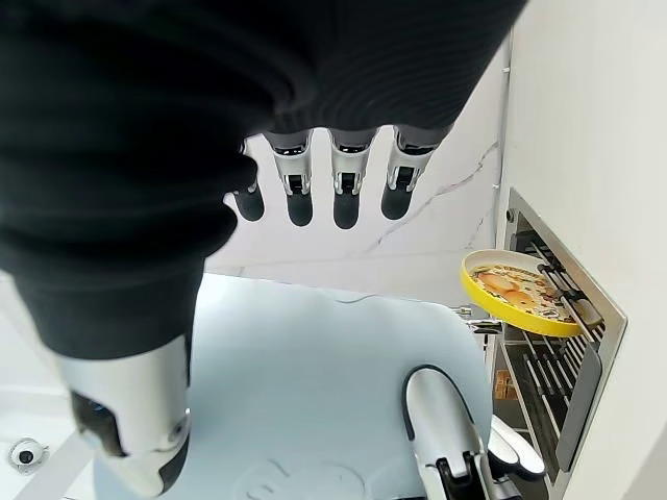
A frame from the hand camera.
* **the surface at 563,165 observed depth:** 16.3 in
* **the surface at 590,289 range from camera:** 13.6 in
* **the surface at 243,130 z distance from camera:** 2.4 in
* **farther from viewpoint the surface at 370,466 vs the surface at 597,267:** the surface at 597,267
* **measured depth of the surface at 155,302:** 2.6 in
* **the surface at 264,467 depth (from camera):** 6.9 in
* **3D dist the surface at 370,466 to the surface at 264,467:** 2.3 in
* **distance from the surface at 243,130 to the surface at 590,289:** 16.4 in
